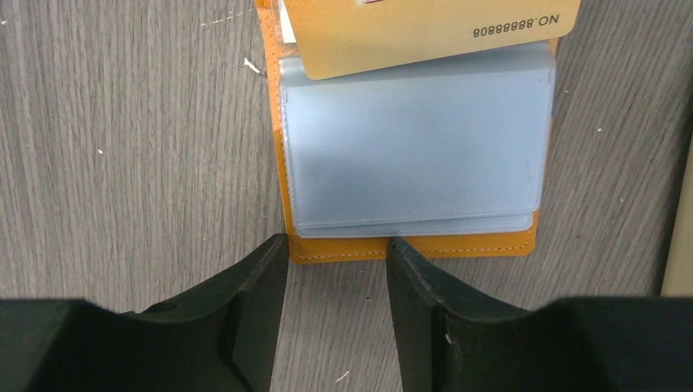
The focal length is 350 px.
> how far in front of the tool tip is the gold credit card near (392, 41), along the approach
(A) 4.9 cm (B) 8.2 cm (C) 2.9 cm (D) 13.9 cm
C
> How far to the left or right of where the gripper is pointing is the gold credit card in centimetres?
1.9 cm to the right
